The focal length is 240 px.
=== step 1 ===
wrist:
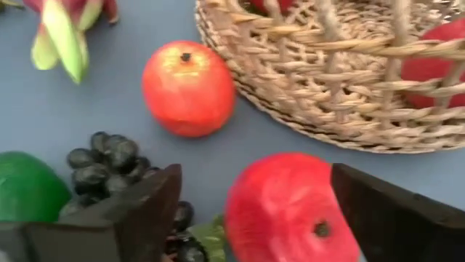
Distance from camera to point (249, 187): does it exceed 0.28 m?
no
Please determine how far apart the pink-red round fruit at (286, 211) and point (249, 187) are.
0.024 m
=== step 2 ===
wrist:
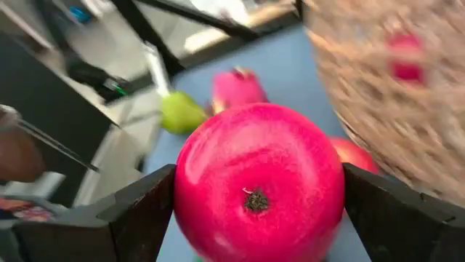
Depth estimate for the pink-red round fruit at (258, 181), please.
0.083 m
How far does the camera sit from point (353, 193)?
0.092 m
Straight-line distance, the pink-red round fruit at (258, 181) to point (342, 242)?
0.200 m
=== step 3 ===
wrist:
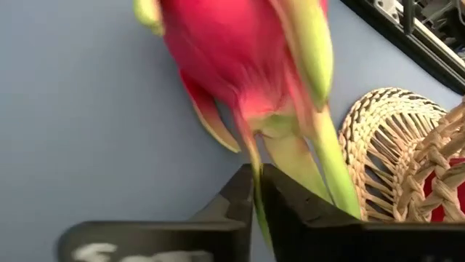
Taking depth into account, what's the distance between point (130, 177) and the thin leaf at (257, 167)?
0.060 m
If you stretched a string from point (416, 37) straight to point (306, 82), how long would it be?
0.418 m
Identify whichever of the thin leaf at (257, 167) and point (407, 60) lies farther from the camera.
point (407, 60)
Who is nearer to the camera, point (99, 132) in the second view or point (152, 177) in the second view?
point (152, 177) in the second view
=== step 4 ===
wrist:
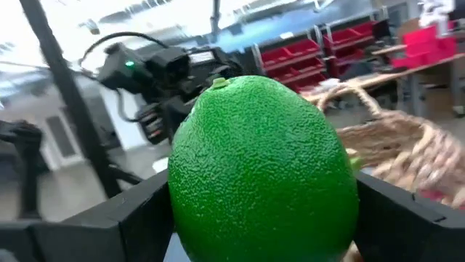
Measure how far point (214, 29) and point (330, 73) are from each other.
2.207 m
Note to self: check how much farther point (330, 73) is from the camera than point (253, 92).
3.910 m
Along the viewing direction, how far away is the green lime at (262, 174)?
0.059 m
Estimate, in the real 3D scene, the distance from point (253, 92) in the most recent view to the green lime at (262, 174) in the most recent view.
0.025 m
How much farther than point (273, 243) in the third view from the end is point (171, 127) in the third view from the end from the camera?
0.342 m
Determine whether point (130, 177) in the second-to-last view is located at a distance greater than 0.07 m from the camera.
yes
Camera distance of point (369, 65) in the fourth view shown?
2.950 m
